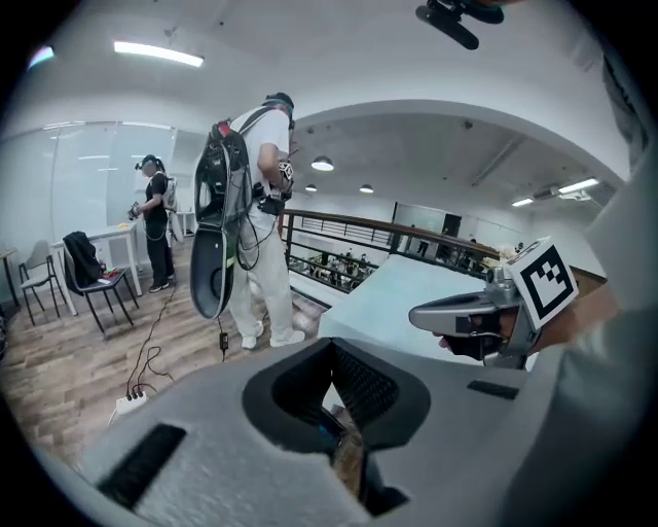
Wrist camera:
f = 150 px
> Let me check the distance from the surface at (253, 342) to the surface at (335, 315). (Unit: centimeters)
In the real scene, the surface at (253, 342) and the surface at (335, 315) are separated by 99.5 cm, point to point.
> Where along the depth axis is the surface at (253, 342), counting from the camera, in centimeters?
Seen from the camera, the surface at (253, 342) lies at a depth of 101.3 cm.
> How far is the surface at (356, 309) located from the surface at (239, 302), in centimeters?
The distance separating the surface at (356, 309) and the surface at (239, 302) is roughly 85.6 cm.
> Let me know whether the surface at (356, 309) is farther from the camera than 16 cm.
yes
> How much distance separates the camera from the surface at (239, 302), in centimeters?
As far as I can tell, the surface at (239, 302) is 91.5 cm from the camera.
